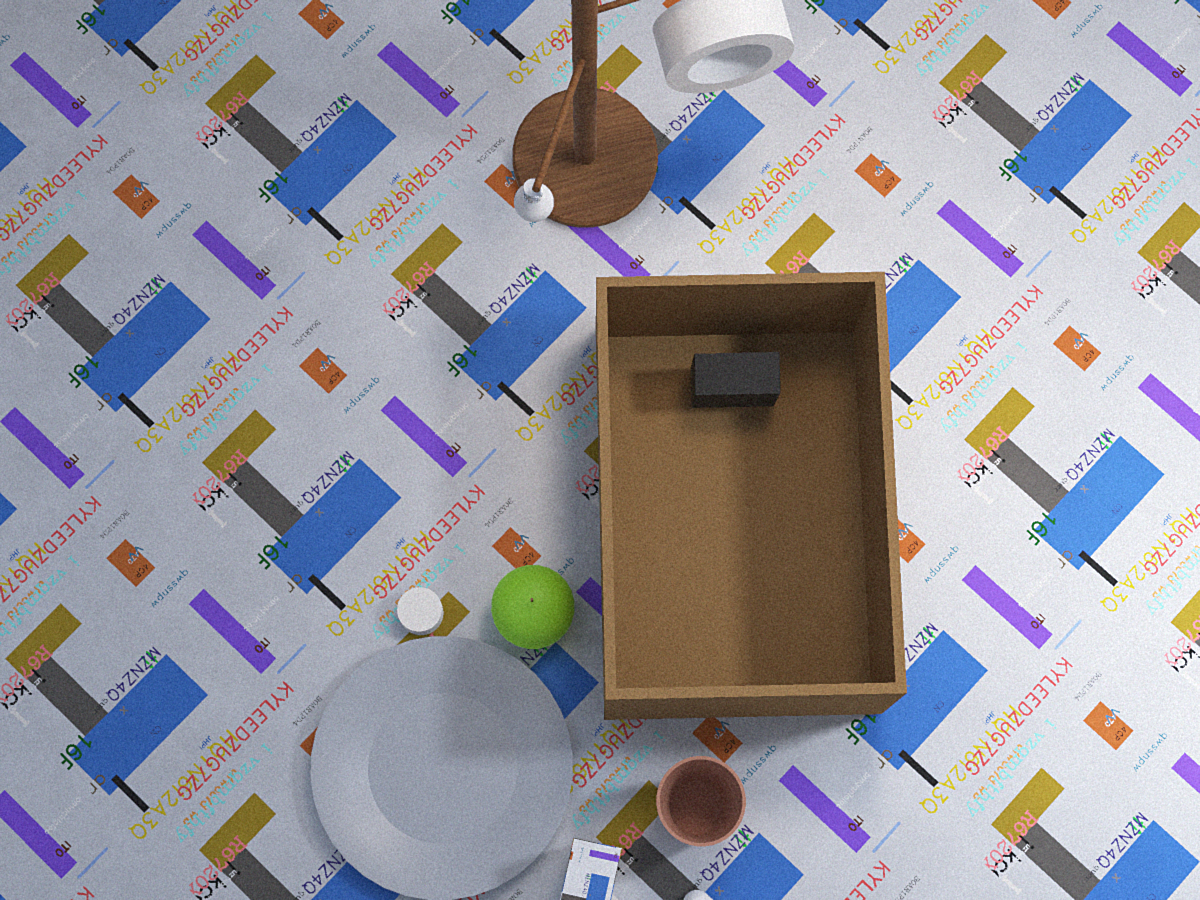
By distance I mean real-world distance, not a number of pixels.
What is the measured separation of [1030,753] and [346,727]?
0.638 m

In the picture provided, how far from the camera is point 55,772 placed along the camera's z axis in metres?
2.066

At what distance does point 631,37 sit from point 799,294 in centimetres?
36.9

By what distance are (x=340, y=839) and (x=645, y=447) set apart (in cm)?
46.7

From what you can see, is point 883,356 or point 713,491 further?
point 713,491

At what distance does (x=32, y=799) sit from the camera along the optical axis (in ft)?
6.760

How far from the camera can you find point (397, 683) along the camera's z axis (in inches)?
81.71

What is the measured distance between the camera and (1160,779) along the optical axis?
81.50 inches

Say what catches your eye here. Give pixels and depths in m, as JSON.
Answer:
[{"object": "cap", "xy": [420, 611], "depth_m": 2.077}, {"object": "box", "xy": [735, 379], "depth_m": 2.074}]

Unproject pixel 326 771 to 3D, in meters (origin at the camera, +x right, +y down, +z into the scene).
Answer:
(-0.252, 0.297, 2.051)

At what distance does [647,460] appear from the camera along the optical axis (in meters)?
2.132

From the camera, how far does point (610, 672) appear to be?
191.9cm

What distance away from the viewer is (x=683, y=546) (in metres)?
2.113

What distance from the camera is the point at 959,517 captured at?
2.124m

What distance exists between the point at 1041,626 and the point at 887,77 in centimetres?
56.8

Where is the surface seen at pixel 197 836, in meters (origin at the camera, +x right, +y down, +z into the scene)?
(-0.372, 0.357, 2.054)

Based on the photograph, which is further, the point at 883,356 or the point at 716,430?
the point at 716,430
